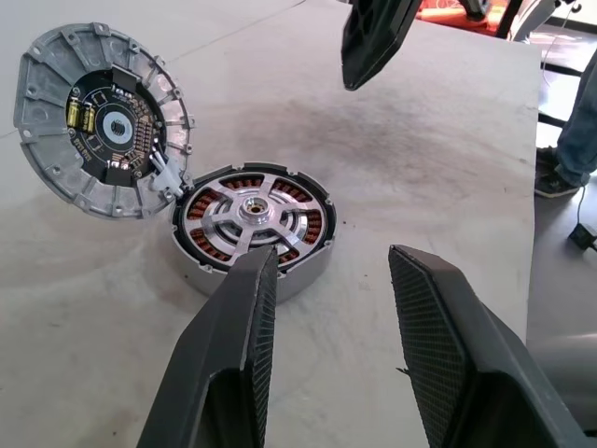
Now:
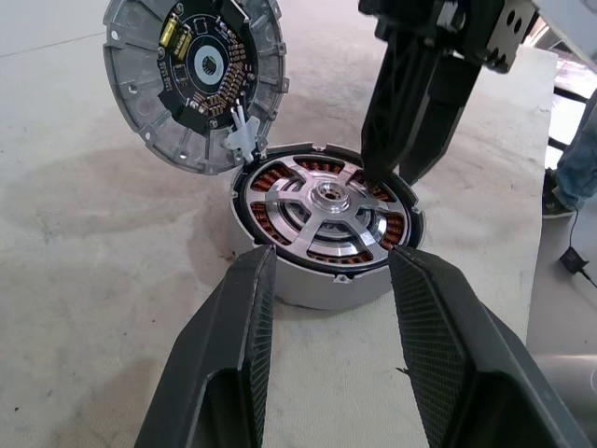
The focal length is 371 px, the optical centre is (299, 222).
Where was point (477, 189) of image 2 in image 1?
[472, 196]
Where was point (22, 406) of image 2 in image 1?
out of view
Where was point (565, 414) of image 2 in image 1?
on the gripper
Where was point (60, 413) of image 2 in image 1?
out of view
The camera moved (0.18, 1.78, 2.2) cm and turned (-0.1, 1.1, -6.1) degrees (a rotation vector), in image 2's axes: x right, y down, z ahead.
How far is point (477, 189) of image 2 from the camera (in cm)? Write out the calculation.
In image 1: (472, 196)
Lens distortion: small
Corrected for the turn = (472, 196) rotated by (0.1, -1.1, 6.1) degrees = (465, 214)
Parallax in y = 214 − 189 = 25 px
Pixels from centre = 214 − 222 = -8 px
Depth = (focal length × move down − pixels from centre × move ahead) ÷ parallax = (371 × 1.78 − (-8) × 2.2) ÷ 25 = (660.38 − (-17.6)) ÷ 25 = 677.98 ÷ 25 = 27.1 cm
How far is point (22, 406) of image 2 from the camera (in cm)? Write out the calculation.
In image 1: out of view, so can't triangulate
Depth by eye ≈ 12.7 cm
